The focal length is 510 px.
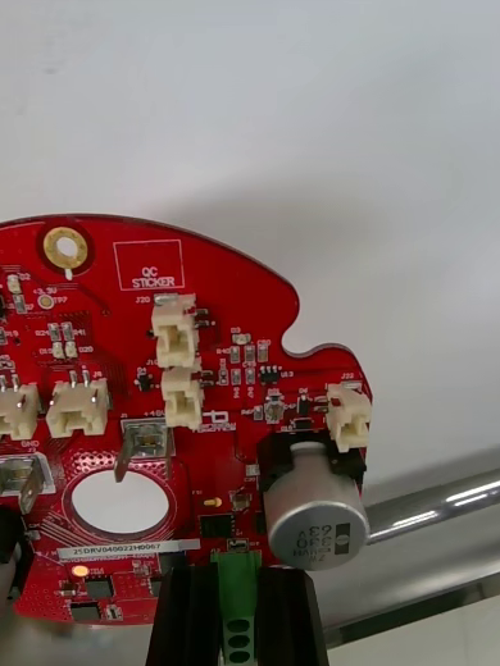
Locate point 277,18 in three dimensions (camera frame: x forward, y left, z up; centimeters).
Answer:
(11.5, -0.6, 7.1)

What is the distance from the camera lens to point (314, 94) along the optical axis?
0.12 m

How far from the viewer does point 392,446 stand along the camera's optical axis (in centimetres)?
16.8

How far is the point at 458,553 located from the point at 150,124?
16.3cm

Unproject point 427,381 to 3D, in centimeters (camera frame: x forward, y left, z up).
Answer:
(16.0, -5.6, -1.5)

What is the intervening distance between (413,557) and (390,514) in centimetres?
1.6

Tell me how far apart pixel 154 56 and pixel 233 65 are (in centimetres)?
1.8

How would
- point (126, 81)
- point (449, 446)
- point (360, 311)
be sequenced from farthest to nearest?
point (449, 446), point (360, 311), point (126, 81)

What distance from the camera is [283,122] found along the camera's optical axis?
12.3 cm

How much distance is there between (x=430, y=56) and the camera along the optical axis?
123mm

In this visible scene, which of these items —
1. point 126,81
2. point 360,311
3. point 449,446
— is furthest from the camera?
point 449,446

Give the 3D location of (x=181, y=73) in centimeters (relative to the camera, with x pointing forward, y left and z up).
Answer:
(11.6, 1.6, 5.9)

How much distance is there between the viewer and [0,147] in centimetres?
11.6

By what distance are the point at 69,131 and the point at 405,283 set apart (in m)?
0.10

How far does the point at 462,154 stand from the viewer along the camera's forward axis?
0.437 ft

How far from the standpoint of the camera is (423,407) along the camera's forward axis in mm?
163

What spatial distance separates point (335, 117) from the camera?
125mm

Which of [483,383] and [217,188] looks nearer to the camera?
[217,188]

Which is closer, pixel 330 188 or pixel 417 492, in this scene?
pixel 330 188

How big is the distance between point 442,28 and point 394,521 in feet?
0.48

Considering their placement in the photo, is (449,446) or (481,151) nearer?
(481,151)

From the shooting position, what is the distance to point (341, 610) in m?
0.16

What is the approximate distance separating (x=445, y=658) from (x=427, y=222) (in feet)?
0.68
